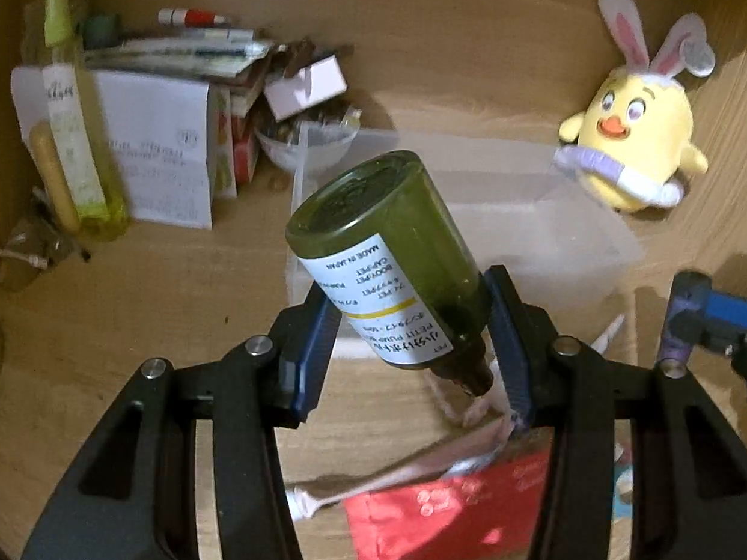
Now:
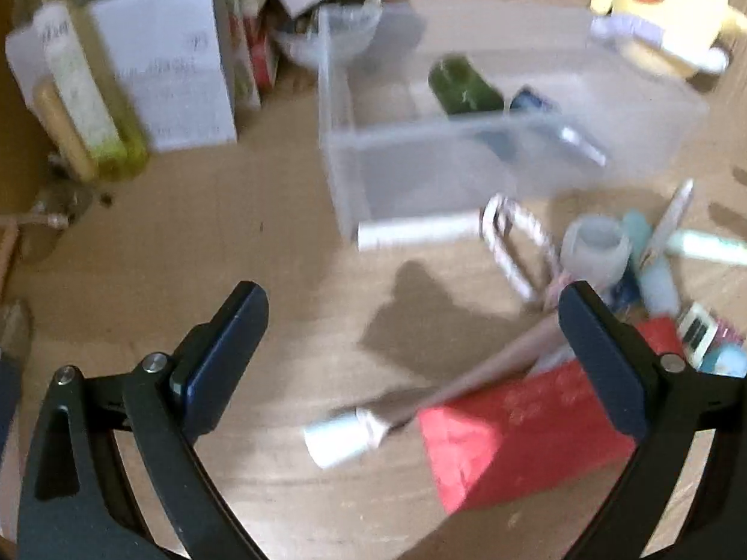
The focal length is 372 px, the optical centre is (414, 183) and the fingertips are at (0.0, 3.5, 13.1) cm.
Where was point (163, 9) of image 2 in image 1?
[161, 99]
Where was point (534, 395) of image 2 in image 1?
[446, 492]
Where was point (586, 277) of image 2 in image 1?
[501, 404]
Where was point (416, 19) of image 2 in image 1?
[388, 141]
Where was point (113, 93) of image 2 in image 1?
[104, 159]
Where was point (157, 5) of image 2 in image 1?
[157, 93]
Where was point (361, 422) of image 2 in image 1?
[297, 497]
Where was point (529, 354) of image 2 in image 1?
[446, 460]
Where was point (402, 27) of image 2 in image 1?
[374, 146]
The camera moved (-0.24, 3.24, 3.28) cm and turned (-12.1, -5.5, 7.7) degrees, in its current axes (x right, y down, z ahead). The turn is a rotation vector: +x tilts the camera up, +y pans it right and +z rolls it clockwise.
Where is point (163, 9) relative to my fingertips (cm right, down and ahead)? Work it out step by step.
Same point in image 1: (161, 99)
Lens distortion: too large to triangulate
Estimated depth ≈ 18.7 cm
Right of the camera ≈ -16.9 cm
Down from the camera ≈ -11.7 cm
From the fingertips = (right, down, depth) - fingertips = (-16.9, -11.7, 18.7) - (0.0, 3.5, 13.1) = (-16.9, -15.2, 5.6) cm
Between the fingers? no
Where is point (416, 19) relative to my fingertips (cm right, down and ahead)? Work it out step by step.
Same point in image 1: (388, 141)
Lens distortion: too large to triangulate
Estimated depth ≈ 28.1 cm
Right of the camera ≈ 0.2 cm
Down from the camera ≈ -13.3 cm
From the fingertips = (right, down, depth) - fingertips = (0.2, -13.3, 28.1) - (0.0, 3.5, 13.1) = (0.2, -16.8, 15.0) cm
Between the fingers? no
